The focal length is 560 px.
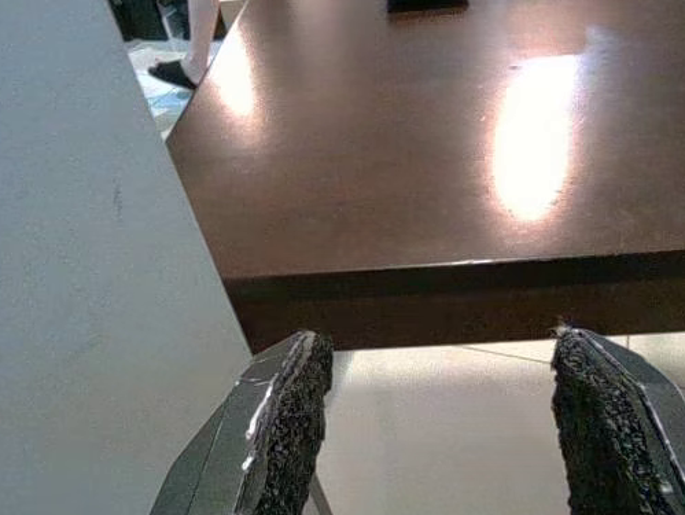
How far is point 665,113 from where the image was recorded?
1.018ft

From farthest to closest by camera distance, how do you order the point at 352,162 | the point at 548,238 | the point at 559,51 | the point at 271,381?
the point at 559,51 > the point at 352,162 > the point at 548,238 > the point at 271,381

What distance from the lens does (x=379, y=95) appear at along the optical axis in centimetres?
36.8

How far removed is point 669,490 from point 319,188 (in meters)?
0.244

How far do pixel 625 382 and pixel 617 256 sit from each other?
170 mm

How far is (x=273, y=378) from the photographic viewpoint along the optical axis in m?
0.090

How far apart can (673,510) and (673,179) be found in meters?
0.246

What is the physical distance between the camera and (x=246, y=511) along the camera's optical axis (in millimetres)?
68

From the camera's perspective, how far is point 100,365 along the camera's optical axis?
16.0cm

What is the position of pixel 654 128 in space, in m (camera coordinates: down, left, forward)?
(-0.072, -0.173, 0.302)

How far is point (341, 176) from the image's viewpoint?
0.987 ft

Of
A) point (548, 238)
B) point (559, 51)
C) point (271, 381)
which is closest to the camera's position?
point (271, 381)

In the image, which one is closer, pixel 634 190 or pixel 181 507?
pixel 181 507

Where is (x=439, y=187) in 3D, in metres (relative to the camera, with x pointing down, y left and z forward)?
(-0.035, -0.049, 0.284)

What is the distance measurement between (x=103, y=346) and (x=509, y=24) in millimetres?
394

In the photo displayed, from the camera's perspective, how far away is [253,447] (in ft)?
0.250

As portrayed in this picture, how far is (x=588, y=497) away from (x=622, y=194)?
8.43 inches

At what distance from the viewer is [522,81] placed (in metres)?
0.362

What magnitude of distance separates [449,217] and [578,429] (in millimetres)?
182

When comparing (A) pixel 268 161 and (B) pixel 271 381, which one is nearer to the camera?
(B) pixel 271 381

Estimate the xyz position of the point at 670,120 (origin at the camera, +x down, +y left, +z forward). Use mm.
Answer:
(-77, -184, 305)

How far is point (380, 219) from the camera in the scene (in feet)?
0.886

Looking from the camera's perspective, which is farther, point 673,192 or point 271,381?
point 673,192
